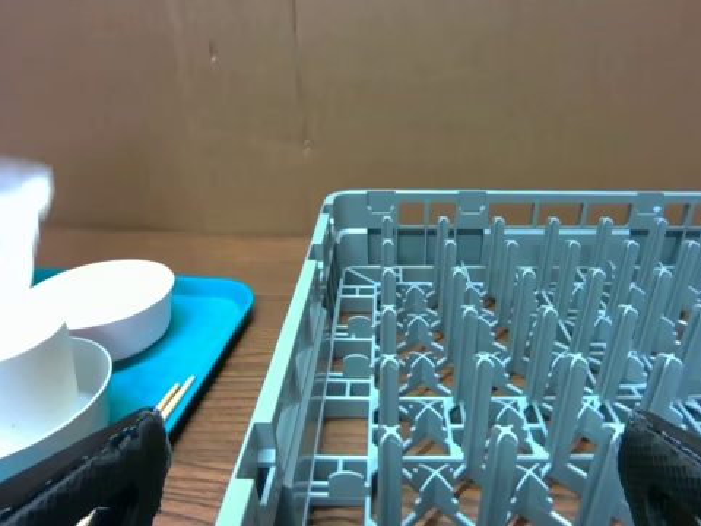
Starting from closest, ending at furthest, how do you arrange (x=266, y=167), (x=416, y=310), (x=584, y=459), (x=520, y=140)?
1. (x=584, y=459)
2. (x=416, y=310)
3. (x=520, y=140)
4. (x=266, y=167)

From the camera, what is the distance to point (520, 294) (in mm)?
366

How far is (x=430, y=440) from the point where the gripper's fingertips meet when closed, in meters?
0.250

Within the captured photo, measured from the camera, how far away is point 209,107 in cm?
59.5

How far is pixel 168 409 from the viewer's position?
35.8 cm

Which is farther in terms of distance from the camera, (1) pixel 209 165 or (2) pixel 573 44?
(1) pixel 209 165

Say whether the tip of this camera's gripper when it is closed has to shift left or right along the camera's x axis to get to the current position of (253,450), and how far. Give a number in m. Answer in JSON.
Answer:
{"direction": "left", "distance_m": 0.049}

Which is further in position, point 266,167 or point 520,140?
point 266,167

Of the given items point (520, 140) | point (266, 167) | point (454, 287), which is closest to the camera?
point (454, 287)

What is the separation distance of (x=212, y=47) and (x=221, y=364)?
37.1cm

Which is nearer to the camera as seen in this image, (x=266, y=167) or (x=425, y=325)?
(x=425, y=325)

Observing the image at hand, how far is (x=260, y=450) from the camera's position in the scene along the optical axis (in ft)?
0.681

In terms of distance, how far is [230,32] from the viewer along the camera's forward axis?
0.551 meters

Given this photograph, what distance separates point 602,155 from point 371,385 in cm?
41.2

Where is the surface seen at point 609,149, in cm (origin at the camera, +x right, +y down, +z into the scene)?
(31.5, -13.8, 54.7)

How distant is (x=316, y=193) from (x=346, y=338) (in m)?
0.263

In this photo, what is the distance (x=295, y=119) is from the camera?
586mm

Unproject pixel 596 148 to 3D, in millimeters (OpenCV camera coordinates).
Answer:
(299, -139, 549)

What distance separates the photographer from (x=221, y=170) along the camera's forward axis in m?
0.631

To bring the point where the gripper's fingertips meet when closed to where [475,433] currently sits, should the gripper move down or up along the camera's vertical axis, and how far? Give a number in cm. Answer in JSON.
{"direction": "down", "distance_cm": 6.5}

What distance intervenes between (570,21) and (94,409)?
563 mm

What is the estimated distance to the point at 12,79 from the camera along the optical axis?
0.617 m

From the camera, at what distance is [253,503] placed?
0.181m

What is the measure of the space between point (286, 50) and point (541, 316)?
16.49 inches

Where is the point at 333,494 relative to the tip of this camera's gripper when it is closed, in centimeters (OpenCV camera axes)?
(-1.8, 10.3, 18.8)

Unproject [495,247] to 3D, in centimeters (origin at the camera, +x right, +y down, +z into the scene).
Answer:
(14.6, -1.5, 46.5)

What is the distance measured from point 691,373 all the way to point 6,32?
78.7 centimetres
